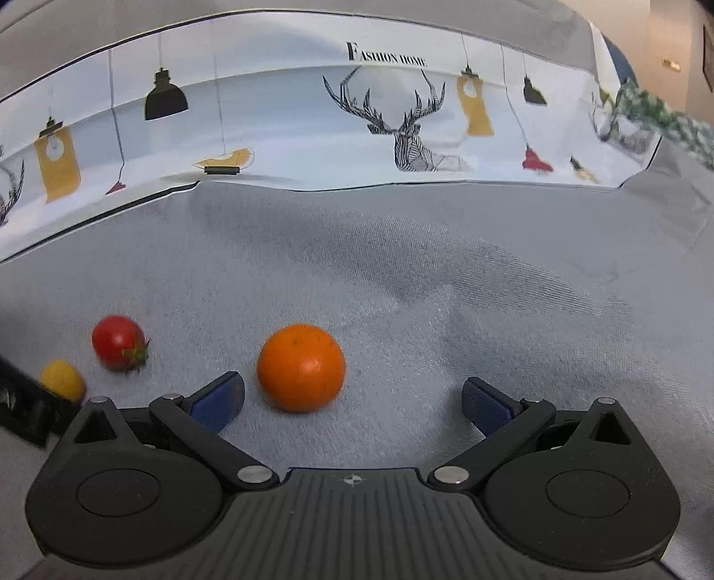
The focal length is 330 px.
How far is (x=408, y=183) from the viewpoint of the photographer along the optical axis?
35.0cm

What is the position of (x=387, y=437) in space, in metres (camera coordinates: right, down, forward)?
(0.013, 0.055, 0.125)

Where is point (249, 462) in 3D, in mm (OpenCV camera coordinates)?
(-22, 34, 61)

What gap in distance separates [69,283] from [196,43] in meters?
0.308

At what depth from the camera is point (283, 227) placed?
23.8 centimetres

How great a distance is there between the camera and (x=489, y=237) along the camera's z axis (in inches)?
10.16

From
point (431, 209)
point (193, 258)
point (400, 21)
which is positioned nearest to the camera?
point (193, 258)

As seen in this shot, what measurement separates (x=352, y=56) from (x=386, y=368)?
395mm

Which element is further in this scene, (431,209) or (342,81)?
(342,81)

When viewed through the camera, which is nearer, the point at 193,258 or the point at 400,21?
the point at 193,258

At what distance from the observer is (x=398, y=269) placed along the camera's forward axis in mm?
195

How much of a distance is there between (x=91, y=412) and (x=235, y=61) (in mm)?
399

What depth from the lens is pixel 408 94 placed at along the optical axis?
0.393 meters

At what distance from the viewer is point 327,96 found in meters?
0.363

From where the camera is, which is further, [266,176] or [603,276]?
[266,176]

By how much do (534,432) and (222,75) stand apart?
432mm

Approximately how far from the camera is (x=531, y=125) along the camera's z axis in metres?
0.472

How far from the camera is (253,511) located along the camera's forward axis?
46 mm

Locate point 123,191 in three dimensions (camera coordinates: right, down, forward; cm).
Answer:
(-21.8, -10.1, 24.7)

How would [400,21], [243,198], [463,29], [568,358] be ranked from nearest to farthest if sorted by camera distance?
[568,358], [243,198], [400,21], [463,29]

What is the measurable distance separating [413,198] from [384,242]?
0.417 feet

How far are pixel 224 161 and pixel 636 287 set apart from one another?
398 mm

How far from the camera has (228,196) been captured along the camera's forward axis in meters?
0.258
